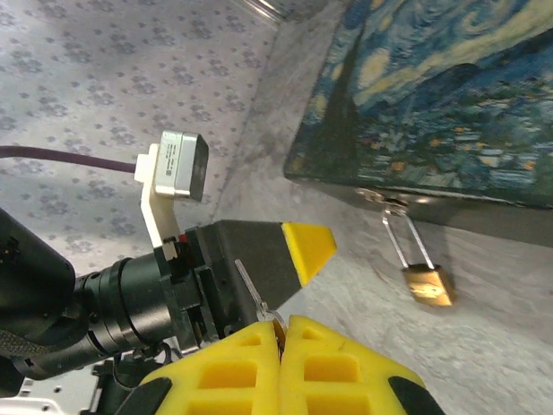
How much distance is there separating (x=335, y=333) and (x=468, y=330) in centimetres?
17.8

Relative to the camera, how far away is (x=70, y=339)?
19.3 centimetres

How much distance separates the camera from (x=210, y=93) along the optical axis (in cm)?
79.0

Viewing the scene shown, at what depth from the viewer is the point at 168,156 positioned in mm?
215

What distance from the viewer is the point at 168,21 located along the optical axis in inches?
29.34

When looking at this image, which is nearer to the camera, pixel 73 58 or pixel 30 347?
pixel 30 347

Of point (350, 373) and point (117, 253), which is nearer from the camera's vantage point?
point (350, 373)

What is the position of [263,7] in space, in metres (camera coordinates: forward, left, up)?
(0.823, 0.032, 0.475)

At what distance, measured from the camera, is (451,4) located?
0.20 meters

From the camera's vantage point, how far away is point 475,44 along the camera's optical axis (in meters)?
0.18

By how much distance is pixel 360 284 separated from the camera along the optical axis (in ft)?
1.01

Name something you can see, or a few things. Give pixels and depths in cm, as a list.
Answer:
- padlock (427, 285): 22.9 cm
- thin silvery key (255, 296): 17.6 cm

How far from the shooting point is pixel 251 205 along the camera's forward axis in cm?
59.2

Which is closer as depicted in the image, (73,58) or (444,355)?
(444,355)

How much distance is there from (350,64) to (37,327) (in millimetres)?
276

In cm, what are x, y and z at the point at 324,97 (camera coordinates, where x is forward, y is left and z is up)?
(30.5, -4.1, 9.6)

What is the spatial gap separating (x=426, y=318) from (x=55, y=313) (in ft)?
0.75

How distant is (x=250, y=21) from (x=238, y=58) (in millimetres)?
100
